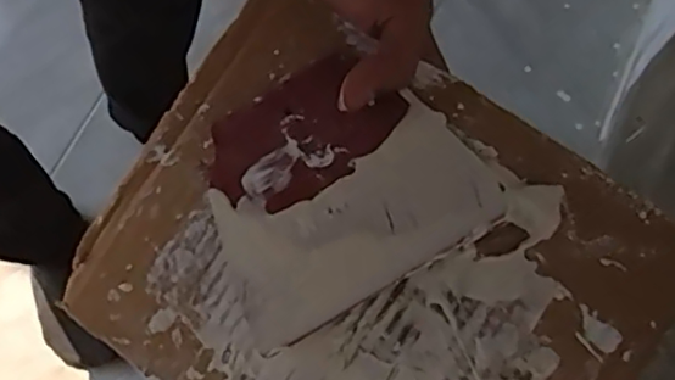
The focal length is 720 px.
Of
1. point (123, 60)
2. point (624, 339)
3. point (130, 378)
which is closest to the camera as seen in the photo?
point (624, 339)

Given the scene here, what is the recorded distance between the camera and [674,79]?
822 millimetres

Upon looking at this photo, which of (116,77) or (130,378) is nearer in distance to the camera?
(116,77)

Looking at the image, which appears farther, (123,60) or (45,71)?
(45,71)

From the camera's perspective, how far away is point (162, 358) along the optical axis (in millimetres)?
333

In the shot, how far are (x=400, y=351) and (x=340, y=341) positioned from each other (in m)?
0.027

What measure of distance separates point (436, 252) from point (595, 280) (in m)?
0.071

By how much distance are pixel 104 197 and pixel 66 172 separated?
6.4 cm

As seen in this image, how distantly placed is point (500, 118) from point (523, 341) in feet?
0.326

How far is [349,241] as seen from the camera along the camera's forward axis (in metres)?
0.317

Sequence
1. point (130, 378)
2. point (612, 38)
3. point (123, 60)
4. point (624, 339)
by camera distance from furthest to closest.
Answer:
point (612, 38)
point (130, 378)
point (123, 60)
point (624, 339)

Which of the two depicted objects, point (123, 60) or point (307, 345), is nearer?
point (307, 345)

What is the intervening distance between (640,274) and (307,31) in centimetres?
18.7

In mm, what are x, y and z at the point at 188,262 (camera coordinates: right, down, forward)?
(-69, 33, 333)

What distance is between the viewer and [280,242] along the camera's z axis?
32.1cm

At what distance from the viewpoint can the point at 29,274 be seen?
0.995 m

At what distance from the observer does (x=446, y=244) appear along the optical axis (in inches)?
12.31

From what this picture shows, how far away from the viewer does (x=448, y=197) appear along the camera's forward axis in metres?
0.317

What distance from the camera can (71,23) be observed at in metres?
1.170

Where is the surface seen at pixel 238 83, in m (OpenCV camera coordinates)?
(-0.047, -0.051, 0.344)

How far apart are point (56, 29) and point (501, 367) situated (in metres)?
1.051

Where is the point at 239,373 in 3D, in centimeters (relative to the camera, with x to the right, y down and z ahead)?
(-4.4, 8.3, 32.6)

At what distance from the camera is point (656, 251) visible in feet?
1.031
